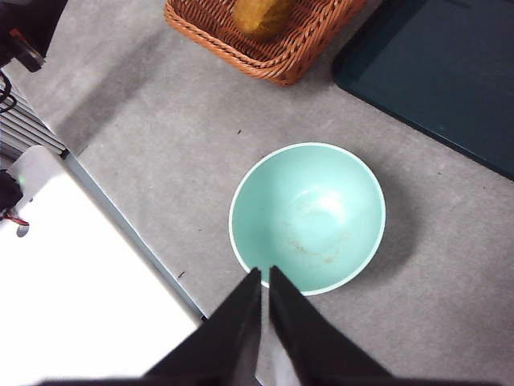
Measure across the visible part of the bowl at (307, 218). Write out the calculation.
True span ~ 12.0 cm
Edge pixels: (233, 199), (382, 235)
Span in pixels = sqrt((382 - 233)**2 + (235 - 199)**2) = 153 px
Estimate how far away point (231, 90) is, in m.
0.411
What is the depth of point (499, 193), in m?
0.285
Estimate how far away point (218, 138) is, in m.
0.393
